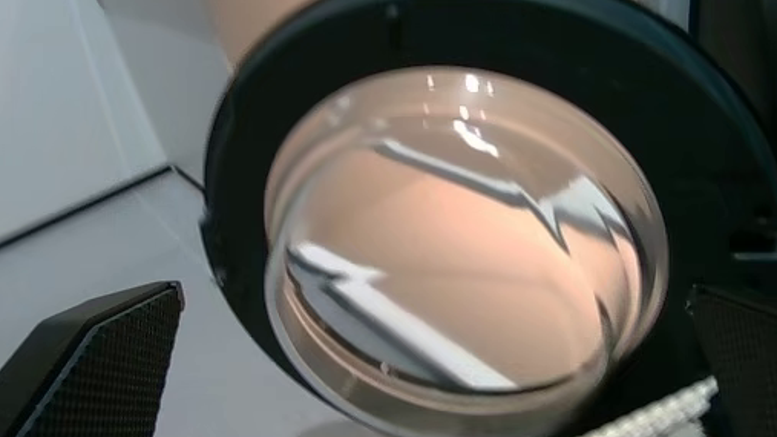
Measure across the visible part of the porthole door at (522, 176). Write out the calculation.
Real span ≈ 41.5 cm
Opposite edges: (235, 312), (729, 80)
Span in the image = sqrt((729 - 235)^2 + (312 - 80)^2) = 546 px
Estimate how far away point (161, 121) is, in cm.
161.4
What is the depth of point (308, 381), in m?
0.459
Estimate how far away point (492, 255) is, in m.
0.390
